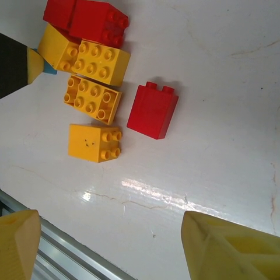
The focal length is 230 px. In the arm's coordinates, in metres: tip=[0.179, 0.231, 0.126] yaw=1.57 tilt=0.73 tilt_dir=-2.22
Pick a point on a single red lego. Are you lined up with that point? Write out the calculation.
Single red lego: at (153, 111)
Going straight down, the gripper lands at: (192, 175)
Gap right in the image ~ -0.027 m
Gap up in the image ~ 0.052 m
Image right, in the arm's axes = (cos(yaw), sin(yaw)) = (cos(1.57), sin(1.57)) = (0.001, 1.000)
Image up, in the arm's axes = (-sin(yaw), cos(yaw)) = (-1.000, 0.001)
Move = gap right * image right + gap up * image up = -0.027 * (0.001, 1.000) + 0.052 * (-1.000, 0.001) = (-0.052, -0.027) m
Target = tip + move = (0.179, 0.231) + (-0.052, -0.027) = (0.127, 0.204) m
Length of the move = sqrt((-0.052)**2 + (-0.027)**2) = 0.059 m
Lined up (within 0.02 m)? 0.059 >= 0.02, so no
